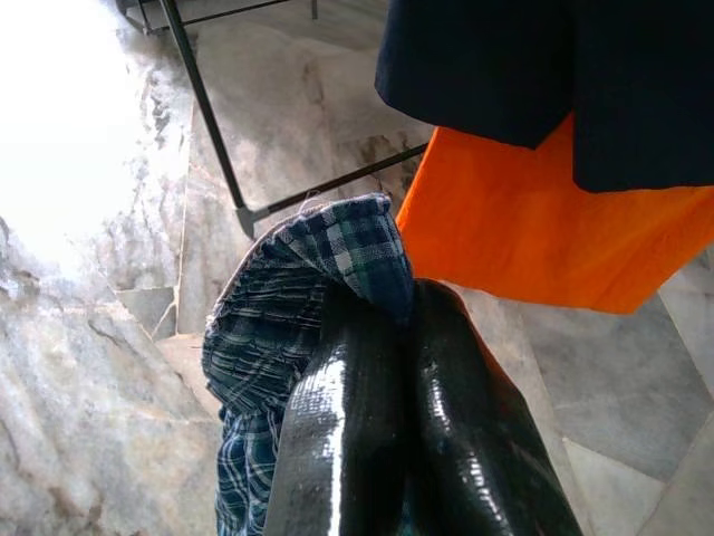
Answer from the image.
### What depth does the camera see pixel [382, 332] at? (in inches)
2.7 inches.

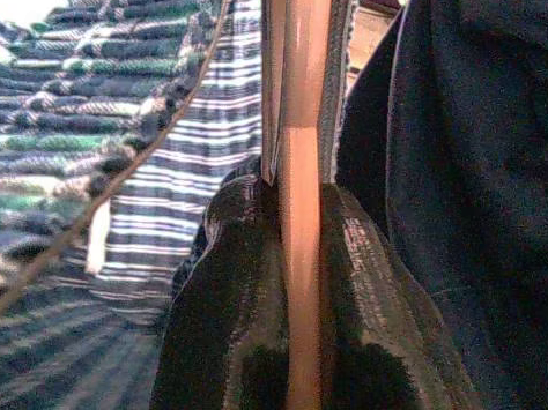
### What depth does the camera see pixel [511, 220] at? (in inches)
9.0 inches.

